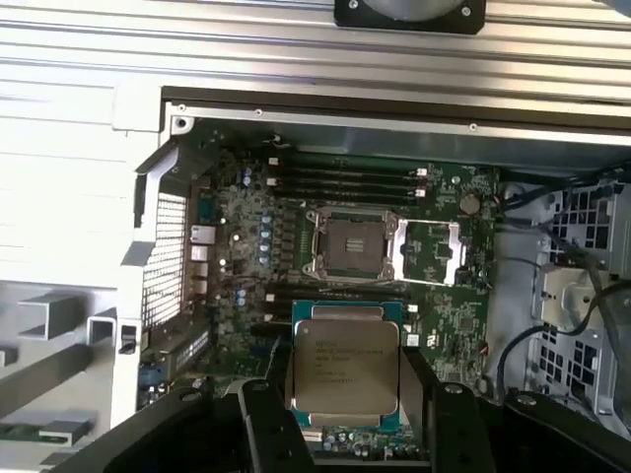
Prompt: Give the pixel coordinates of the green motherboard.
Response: (x=449, y=310)

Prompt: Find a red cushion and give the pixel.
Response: I can't find the red cushion in this picture.

